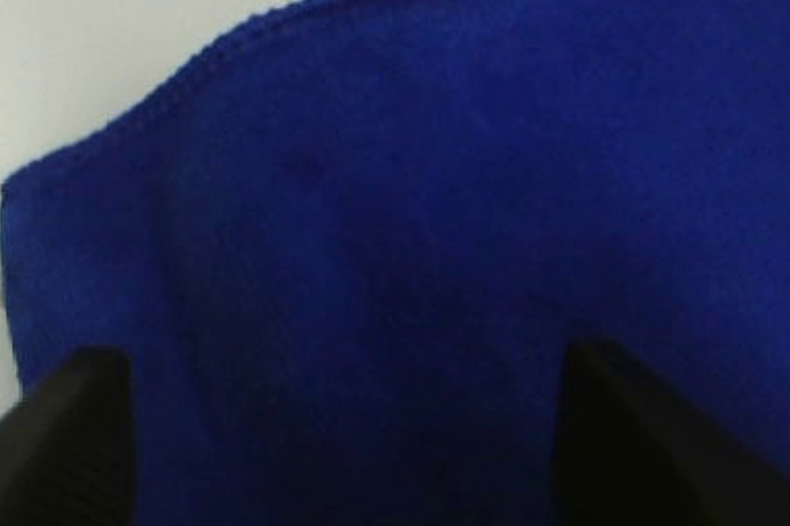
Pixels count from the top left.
Robot: what's my move to the deep blue towel at column 694, row 128 in my own frame, on all axes? No need to be exact. Say it as you would aloud.
Answer: Six centimetres to the right; two centimetres up; five centimetres forward.
